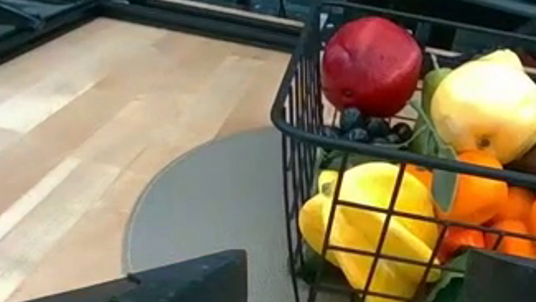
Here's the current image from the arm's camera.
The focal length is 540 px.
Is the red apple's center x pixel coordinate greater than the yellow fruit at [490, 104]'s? no
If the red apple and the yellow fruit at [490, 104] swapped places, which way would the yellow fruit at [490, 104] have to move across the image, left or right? left
